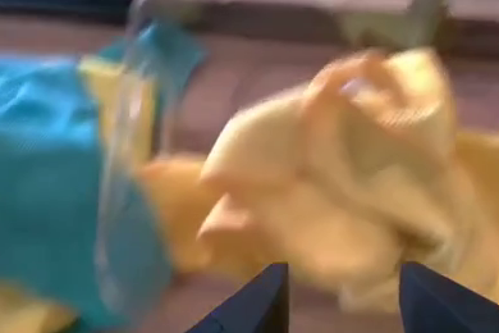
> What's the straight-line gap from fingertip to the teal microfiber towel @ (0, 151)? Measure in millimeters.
205 mm.
